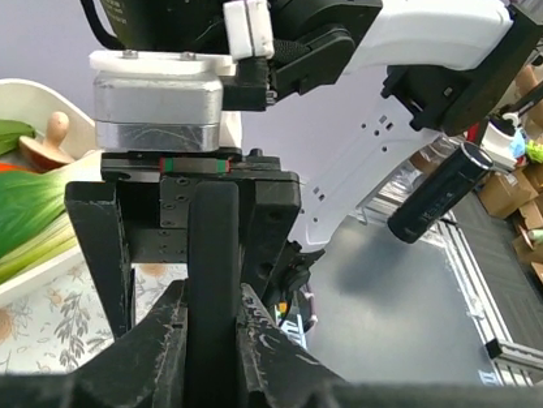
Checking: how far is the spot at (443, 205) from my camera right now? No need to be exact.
949 mm

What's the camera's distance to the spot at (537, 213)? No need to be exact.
3288 mm

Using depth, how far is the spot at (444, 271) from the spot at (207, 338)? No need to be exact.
967 mm

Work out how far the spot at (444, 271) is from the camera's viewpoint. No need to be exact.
1012 mm

